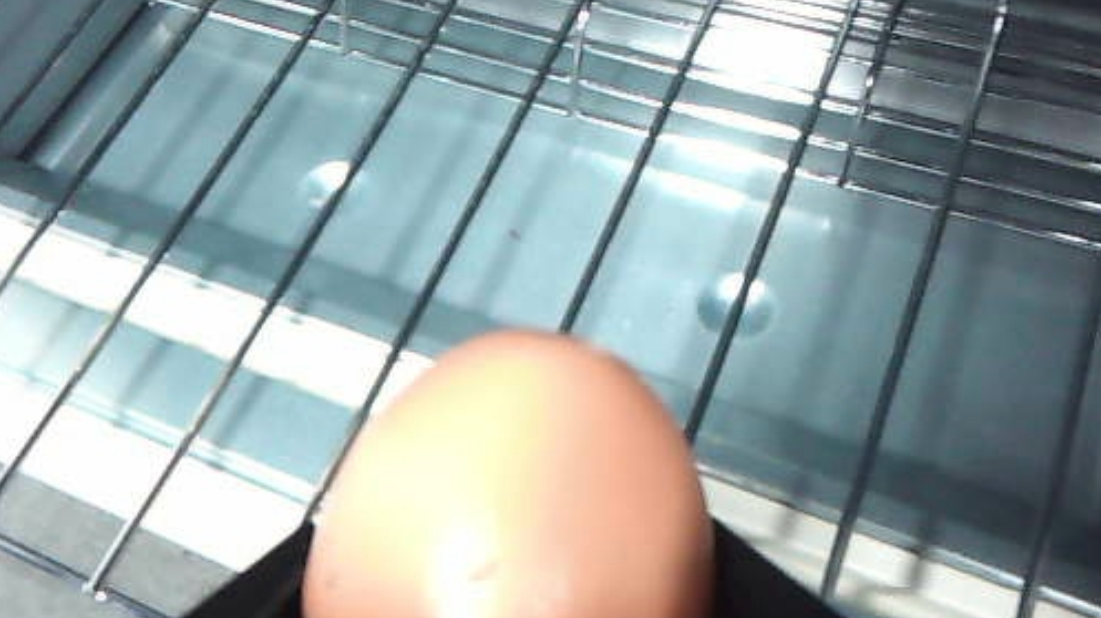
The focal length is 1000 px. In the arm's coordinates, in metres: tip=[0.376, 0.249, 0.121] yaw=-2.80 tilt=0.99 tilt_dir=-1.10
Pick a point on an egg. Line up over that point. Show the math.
Egg: at (508, 592)
Where the gripper would land: (510, 551)
Offset right in the picture: about 0.006 m
Offset up in the picture: about -0.018 m
Picture right, in the arm's axes = (cos(yaw), sin(yaw)) = (cos(-2.80), sin(-2.80)) = (-0.942, -0.335)
Picture up, in the arm's axes = (-sin(yaw), cos(yaw)) = (0.335, -0.942)
Move = offset right * picture right + offset up * picture up = 0.006 * (-0.942, -0.335) + (-0.018) * (0.335, -0.942) = (-0.012, 0.015) m
New position = tip + move = (0.376, 0.249) + (-0.012, 0.015) = (0.364, 0.264) m
Distance to move = sqrt((-0.012)^2 + 0.015^2) = 0.019 m
Already lined up (within 0.02 m)? 0.019 < 0.02, so yes
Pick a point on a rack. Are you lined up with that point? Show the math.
Rack: at (508, 140)
Where the gripper would land: (510, 551)
Offset right in the picture: about -0.008 m
Offset up in the picture: about 0.117 m
Picture right, in the arm's axes = (cos(yaw), sin(yaw)) = (cos(-2.80), sin(-2.80)) = (-0.942, -0.335)
Picture up, in the arm's axes = (-sin(yaw), cos(yaw)) = (0.335, -0.942)
Move = offset right * picture right + offset up * picture up = -0.008 * (-0.942, -0.335) + 0.117 * (0.335, -0.942) = (0.047, -0.108) m
New position = tip + move = (0.376, 0.249) + (0.047, -0.108) = (0.423, 0.141) m
Distance to move = sqrt(0.047^2 + (-0.108)^2) = 0.118 m
Lined up (within 0.02 m)? 0.118 >= 0.02, so no
